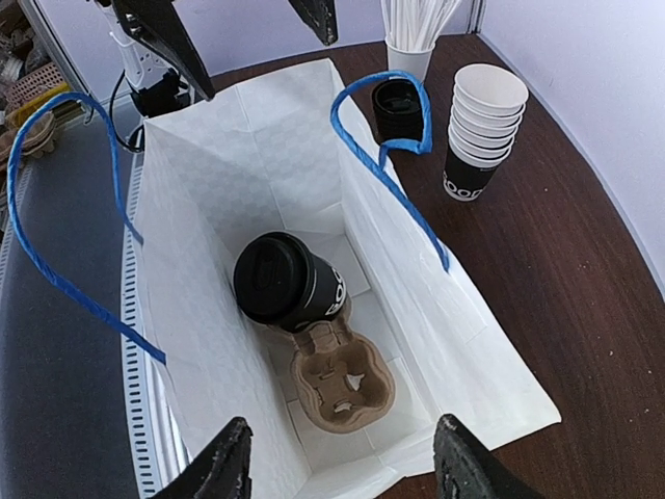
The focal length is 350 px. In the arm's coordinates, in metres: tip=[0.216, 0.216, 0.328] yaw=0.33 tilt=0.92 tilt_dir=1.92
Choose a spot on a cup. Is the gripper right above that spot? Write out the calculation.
Cup: pixel (287, 288)
Spot straight below the gripper: (351, 429)
Offset right in the image: about -0.053 m
Offset up in the image: about 0.123 m
Image right, in the arm's axes = (cos(yaw), sin(yaw)) = (cos(0.33), sin(0.33)) = (0.946, 0.324)
Image up, in the arm's axes = (-sin(yaw), cos(yaw)) = (-0.324, 0.946)
Move = offset right * image right + offset up * image up = -0.053 * (0.946, 0.324) + 0.123 * (-0.324, 0.946) = (-0.090, 0.099) m
Goal = tip + move = (0.216, 0.216) + (-0.090, 0.099) = (0.126, 0.315) m
Length of the move = sqrt((-0.090)^2 + 0.099^2) = 0.134 m
Lined up (within 0.02 m)? 0.134 >= 0.02, so no
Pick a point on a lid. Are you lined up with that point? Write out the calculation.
Lid: pixel (271, 267)
Spot straight below the gripper: (351, 429)
Offset right in the image: about -0.069 m
Offset up in the image: about 0.144 m
Image right, in the arm's axes = (cos(yaw), sin(yaw)) = (cos(0.33), sin(0.33)) = (0.946, 0.324)
Image up, in the arm's axes = (-sin(yaw), cos(yaw)) = (-0.324, 0.946)
Move = offset right * image right + offset up * image up = -0.069 * (0.946, 0.324) + 0.144 * (-0.324, 0.946) = (-0.112, 0.114) m
Goal = tip + move = (0.216, 0.216) + (-0.112, 0.114) = (0.104, 0.330) m
Length of the move = sqrt((-0.112)^2 + 0.114^2) = 0.160 m
Lined up (within 0.02 m)? 0.160 >= 0.02, so no
